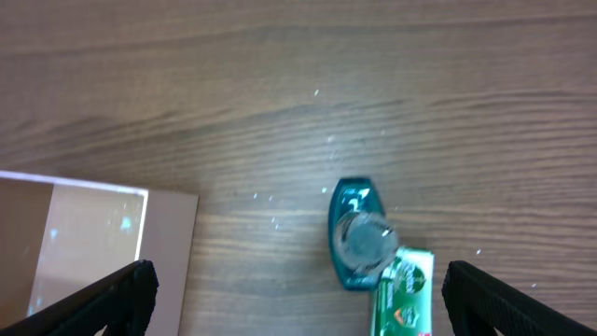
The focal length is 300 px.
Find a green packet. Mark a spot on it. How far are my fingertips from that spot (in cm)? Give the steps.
Where the fingertips would meet: at (295, 278), depth ≈ 9.5 cm
Green packet: at (401, 298), depth ≈ 28.2 cm
Ahead = object depth − fingertip depth = 28.2 − 9.5 = 18.7 cm
Right of the fingertips ≈ 9.9 cm
Down from the fingertips ≈ 8.8 cm
Total distance = √(ahead² + right² + down²) = √(18.7² + 9.9² + 8.8²) = 22.9 cm
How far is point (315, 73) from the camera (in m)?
0.346
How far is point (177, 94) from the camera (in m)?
0.361
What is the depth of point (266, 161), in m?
0.341
